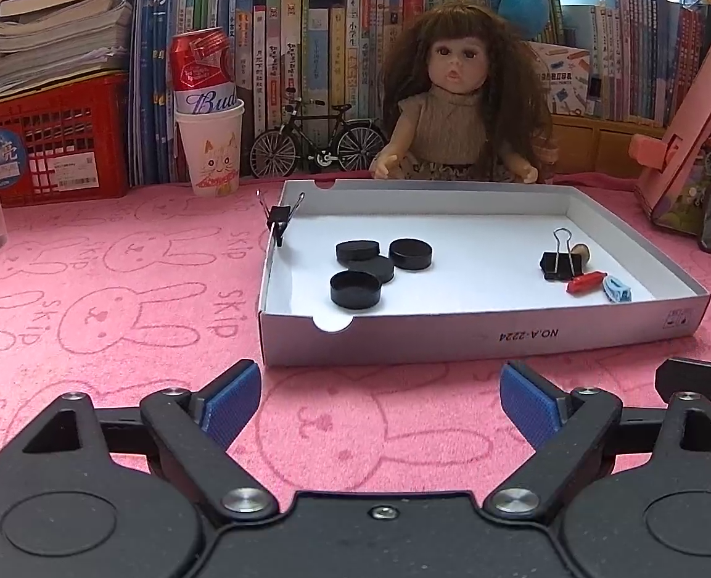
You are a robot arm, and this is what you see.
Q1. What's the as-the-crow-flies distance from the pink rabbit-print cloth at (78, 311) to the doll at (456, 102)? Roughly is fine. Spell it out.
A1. forty-two centimetres

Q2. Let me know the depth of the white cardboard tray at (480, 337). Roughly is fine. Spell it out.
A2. twenty-five centimetres

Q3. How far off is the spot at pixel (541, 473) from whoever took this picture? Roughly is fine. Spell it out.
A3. seven centimetres

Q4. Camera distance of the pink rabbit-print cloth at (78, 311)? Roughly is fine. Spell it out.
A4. twenty-nine centimetres

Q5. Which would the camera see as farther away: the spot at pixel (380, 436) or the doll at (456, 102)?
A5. the doll at (456, 102)

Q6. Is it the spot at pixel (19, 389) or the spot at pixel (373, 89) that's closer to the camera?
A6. the spot at pixel (19, 389)

